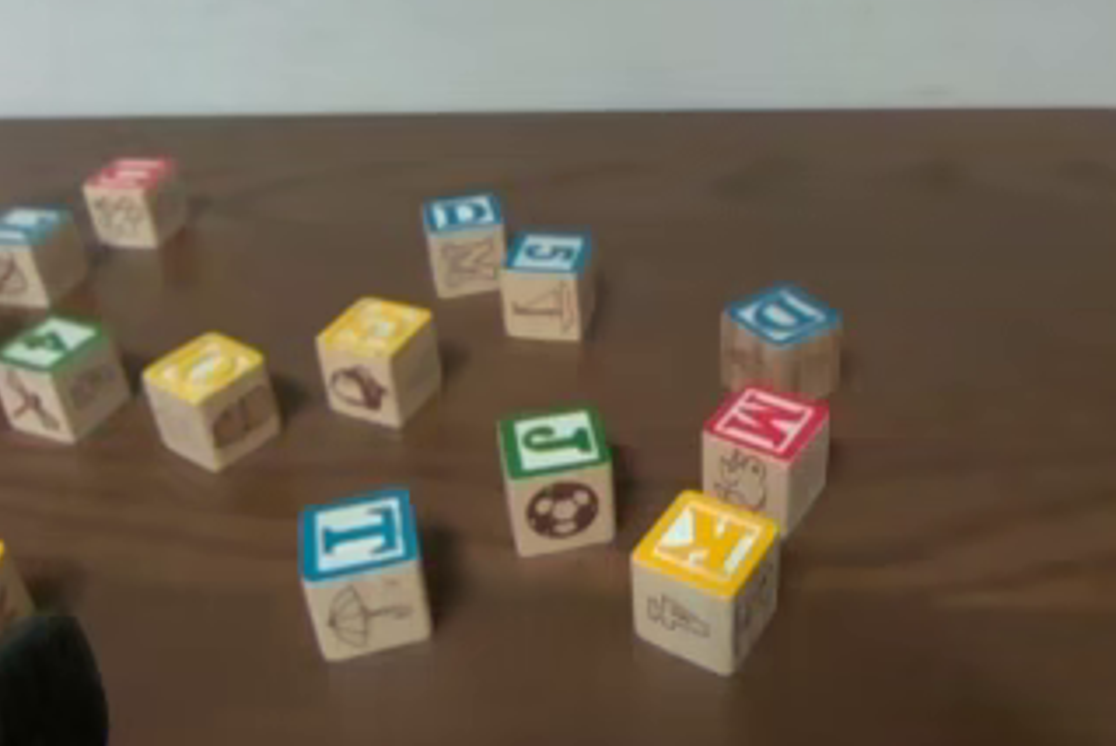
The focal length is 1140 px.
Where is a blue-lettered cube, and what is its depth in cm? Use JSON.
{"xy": [781, 327], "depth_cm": 38.4}
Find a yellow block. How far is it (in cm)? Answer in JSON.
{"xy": [704, 544], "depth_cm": 29.9}
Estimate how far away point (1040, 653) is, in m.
0.30
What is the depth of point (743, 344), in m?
0.39
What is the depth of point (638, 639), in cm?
31.1
